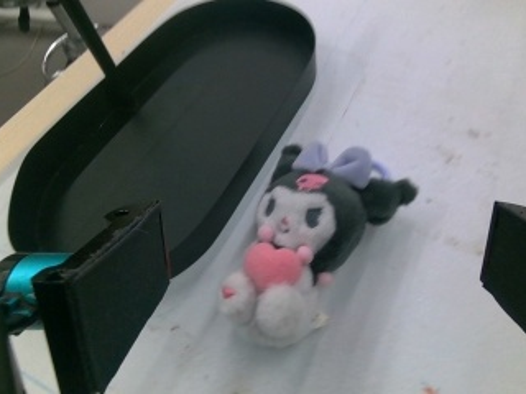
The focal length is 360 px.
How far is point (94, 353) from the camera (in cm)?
6.0
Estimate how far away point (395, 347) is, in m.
0.202
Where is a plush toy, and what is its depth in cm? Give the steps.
Pixel: (326, 197)
Opposite edges: (240, 327), (365, 150)
Size in pixels = √((365 − 240)² + (327 − 150)²) = 217 px
Actual size ≈ 12.2 cm
Distance from the camera = focal length × actual size ÷ size in pixels = 360 × 12.2 ÷ 217 = 20.2 cm
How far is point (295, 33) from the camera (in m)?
0.337
